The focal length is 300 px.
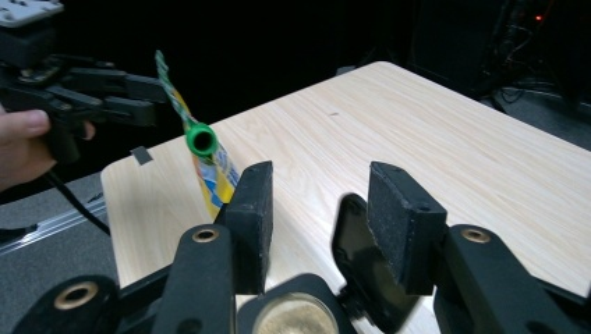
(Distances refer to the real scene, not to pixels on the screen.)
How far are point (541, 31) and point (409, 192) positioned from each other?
2072 mm

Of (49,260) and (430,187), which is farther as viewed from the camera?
(49,260)

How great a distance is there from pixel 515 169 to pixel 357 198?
34.2 centimetres

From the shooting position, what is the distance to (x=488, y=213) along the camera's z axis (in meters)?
0.36

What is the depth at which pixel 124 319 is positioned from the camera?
0.198 ft

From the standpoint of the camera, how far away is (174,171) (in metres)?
0.46

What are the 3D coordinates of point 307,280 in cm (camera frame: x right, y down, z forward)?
(0.9, 8.5, 22.4)

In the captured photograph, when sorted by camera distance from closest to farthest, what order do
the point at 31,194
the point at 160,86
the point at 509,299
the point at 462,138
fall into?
the point at 509,299 → the point at 160,86 → the point at 462,138 → the point at 31,194

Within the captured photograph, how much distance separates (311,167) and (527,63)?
186.4cm

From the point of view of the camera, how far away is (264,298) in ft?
0.72

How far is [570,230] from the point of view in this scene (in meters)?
0.33

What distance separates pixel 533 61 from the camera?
5.496 feet

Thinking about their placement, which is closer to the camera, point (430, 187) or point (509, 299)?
point (509, 299)

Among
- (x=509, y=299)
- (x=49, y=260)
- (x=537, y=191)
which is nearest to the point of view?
(x=509, y=299)

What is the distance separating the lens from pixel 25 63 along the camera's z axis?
9.93 inches

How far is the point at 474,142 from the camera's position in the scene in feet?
1.47

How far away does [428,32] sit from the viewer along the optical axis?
1382 millimetres

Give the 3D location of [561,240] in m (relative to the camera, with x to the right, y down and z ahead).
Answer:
(0.287, 0.079, 0.325)

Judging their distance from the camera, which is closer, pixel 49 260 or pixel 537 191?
pixel 537 191

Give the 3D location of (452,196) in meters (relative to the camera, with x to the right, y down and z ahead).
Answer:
(0.198, 0.038, 0.379)

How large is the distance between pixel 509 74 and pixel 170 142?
5.899ft

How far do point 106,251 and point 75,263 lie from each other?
10.3 cm

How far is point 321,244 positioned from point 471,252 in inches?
11.49
